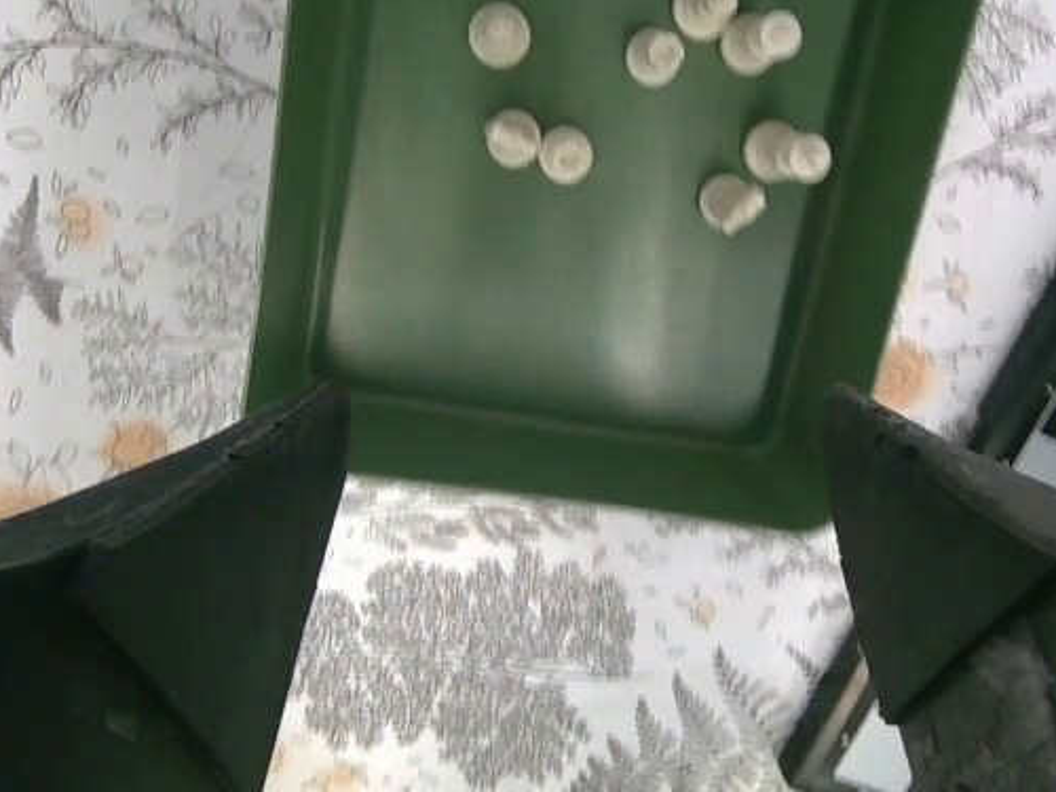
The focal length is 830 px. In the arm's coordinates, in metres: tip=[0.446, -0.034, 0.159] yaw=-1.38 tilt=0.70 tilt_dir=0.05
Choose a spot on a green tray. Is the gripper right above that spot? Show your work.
Green tray: pixel (548, 444)
Spot straight below the gripper: (537, 275)
Gap right in the picture ≈ 0.003 m
Gap up in the picture ≈ -0.057 m
Picture right, in the arm's axes = (cos(yaw), sin(yaw)) = (cos(-1.38), sin(-1.38)) = (0.190, -0.982)
Picture up, in the arm's axes = (-sin(yaw), cos(yaw)) = (0.982, 0.190)
Move = gap right × picture right + gap up × picture up = 0.003 × (0.190, -0.982) + (-0.057) × (0.982, 0.190) = (-0.055, -0.014) m
New position = tip + move = (0.446, -0.034) + (-0.055, -0.014) = (0.391, -0.048) m
Distance to move = √((-0.055)² + (-0.014)²) = 0.057 m
Lined up (within 0.02 m)? 0.057 ≥ 0.02, so no
